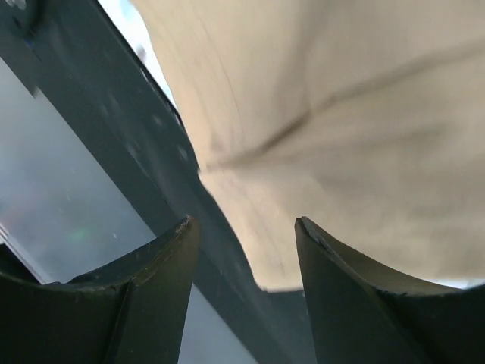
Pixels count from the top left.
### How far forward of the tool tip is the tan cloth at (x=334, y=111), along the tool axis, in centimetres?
4.4 centimetres

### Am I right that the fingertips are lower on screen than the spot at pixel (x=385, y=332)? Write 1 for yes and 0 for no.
0

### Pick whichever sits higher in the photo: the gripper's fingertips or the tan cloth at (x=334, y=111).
the tan cloth at (x=334, y=111)

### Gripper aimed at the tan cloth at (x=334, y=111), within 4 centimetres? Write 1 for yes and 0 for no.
0

